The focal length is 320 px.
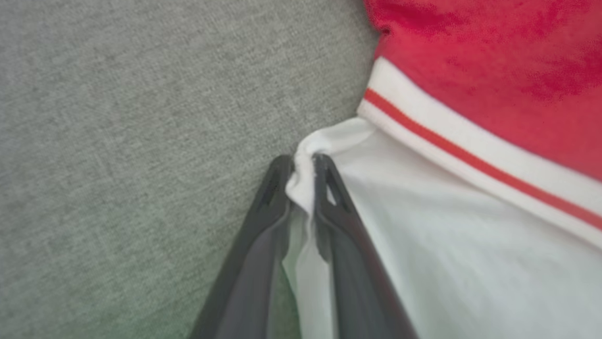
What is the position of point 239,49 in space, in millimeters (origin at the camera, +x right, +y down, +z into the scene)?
(-20, -39, 100)

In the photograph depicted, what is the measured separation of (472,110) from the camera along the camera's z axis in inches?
4.04

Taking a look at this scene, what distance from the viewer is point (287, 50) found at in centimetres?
10.2

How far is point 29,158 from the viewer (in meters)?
0.09

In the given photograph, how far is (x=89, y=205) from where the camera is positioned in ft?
0.29

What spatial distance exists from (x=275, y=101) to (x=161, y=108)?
3.5cm

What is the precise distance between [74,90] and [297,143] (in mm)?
69

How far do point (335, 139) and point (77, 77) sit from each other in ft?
0.27

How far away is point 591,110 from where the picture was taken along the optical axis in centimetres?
10.7

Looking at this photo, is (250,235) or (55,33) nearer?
(250,235)

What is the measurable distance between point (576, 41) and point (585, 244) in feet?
0.23

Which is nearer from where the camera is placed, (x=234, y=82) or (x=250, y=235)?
(x=250, y=235)

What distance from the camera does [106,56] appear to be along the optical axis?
0.308 feet

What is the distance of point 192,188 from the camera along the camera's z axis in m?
0.09

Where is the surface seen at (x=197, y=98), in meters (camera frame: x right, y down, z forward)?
(-0.032, -0.022, 0.096)

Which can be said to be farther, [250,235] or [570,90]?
[570,90]

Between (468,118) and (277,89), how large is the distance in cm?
6.1

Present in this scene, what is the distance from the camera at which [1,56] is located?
0.09 meters

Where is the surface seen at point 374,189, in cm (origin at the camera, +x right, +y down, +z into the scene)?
(2.2, 0.6, 9.7)

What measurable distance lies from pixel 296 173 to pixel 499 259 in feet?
0.22

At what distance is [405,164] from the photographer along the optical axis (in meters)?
0.10
